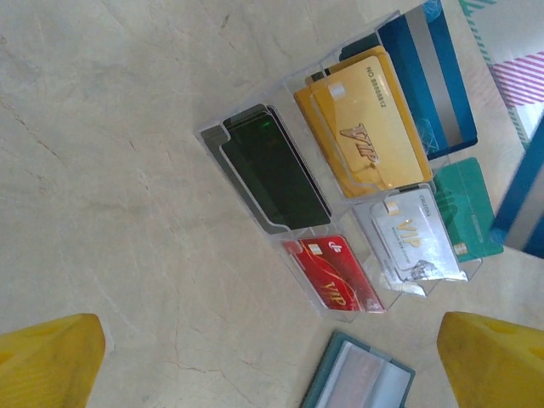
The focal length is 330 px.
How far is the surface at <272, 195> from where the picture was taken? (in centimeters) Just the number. 23.5
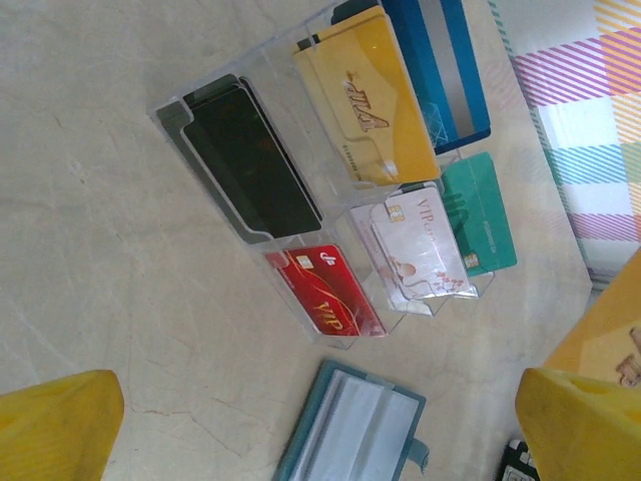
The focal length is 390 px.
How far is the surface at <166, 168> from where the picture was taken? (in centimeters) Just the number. 21.3
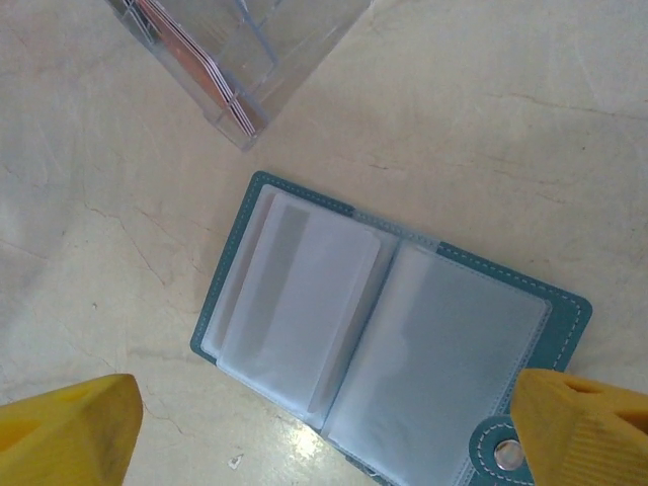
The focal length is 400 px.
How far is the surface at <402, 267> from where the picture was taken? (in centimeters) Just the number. 16.7
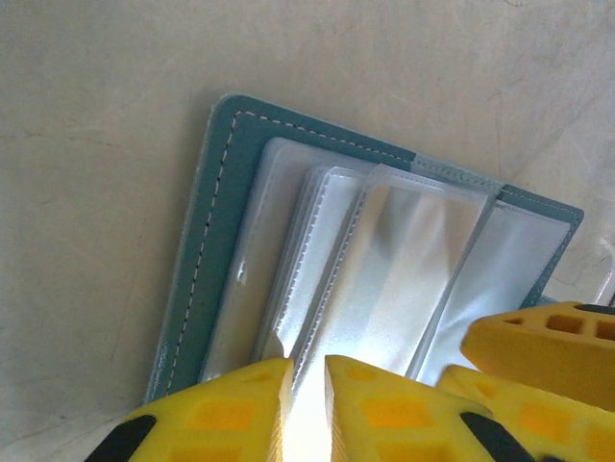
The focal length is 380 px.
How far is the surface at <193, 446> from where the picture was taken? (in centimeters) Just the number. 5.7
